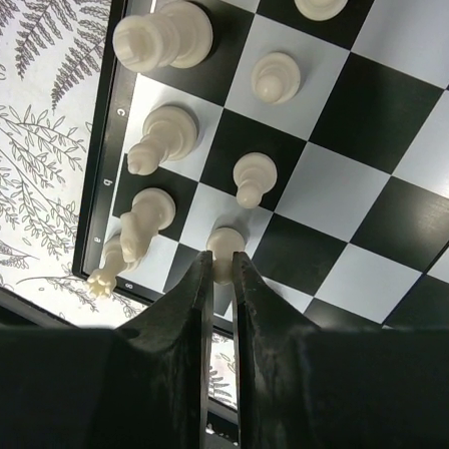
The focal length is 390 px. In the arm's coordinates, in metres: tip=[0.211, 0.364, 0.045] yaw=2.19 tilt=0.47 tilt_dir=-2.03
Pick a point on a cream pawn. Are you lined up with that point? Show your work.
Cream pawn: at (225, 241)
Going straight down, the gripper lands at: (222, 259)
Offset right in the image ≈ -0.001 m
Offset up in the image ≈ 0.004 m
Image right, in the arm's axes = (cos(yaw), sin(yaw)) = (cos(2.19), sin(2.19)) = (-0.580, 0.814)
Image up, in the arm's axes = (-sin(yaw), cos(yaw)) = (-0.814, -0.580)
Move = offset right · image right + offset up · image up = -0.001 · (-0.580, 0.814) + 0.004 · (-0.814, -0.580) = (-0.003, -0.003) m
Goal = tip + move = (0.211, 0.364) + (-0.003, -0.003) = (0.208, 0.361) m
Length of the move = √((-0.003)² + (-0.003)²) = 0.004 m
Lined up (within 0.02 m)? 0.004 < 0.02, so yes
